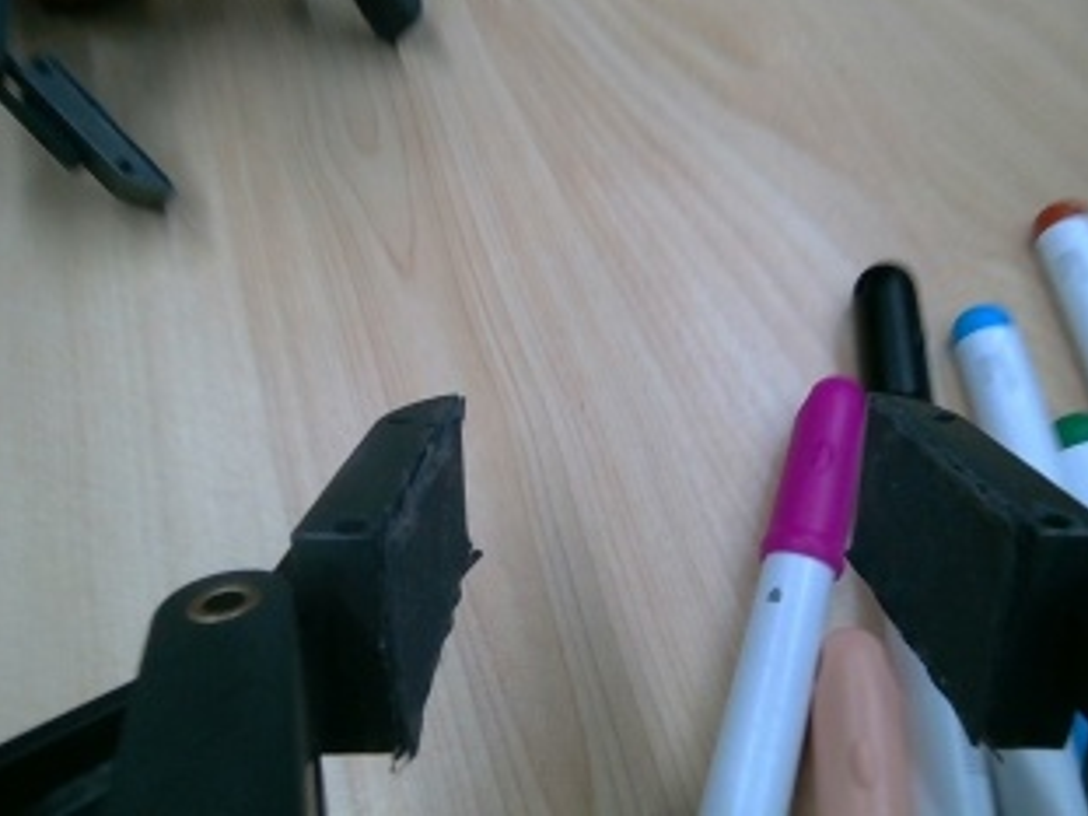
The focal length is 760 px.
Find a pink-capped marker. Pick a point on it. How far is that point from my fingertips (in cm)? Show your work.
Where the fingertips would meet: at (657, 440), depth ≈ 11.2 cm
Pink-capped marker: at (760, 740), depth ≈ 13.6 cm
Ahead = object depth − fingertip depth = 13.6 − 11.2 = 2.4 cm
Right of the fingertips ≈ 2.0 cm
Down from the fingertips ≈ 5.5 cm
Distance = √(ahead² + right² + down²) = √(2.4² + 2.0² + 5.5²) = 6.3 cm
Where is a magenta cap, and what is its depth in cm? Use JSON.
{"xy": [813, 506], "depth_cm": 15.8}
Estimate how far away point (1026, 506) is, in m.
0.072
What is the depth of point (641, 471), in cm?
17.7
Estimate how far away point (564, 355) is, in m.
0.192
